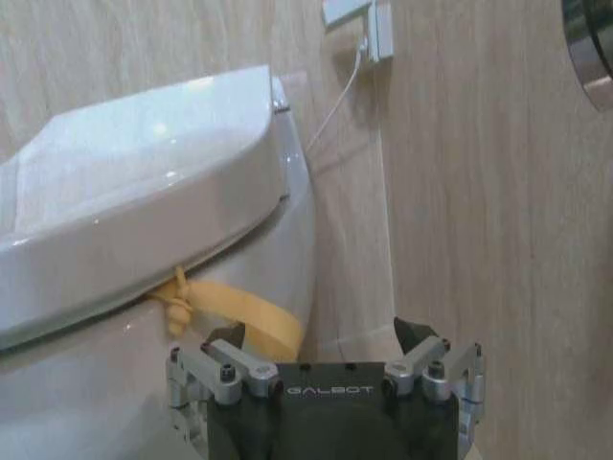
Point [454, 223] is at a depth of 534 millimeters.
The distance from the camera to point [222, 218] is 266 millimeters.
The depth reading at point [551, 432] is 371 millimeters.
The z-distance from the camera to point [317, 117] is 853 millimeters.
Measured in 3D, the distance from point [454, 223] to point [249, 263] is 389 millimeters.
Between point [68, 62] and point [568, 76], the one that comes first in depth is point [568, 76].
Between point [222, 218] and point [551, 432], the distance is 428 millimeters.
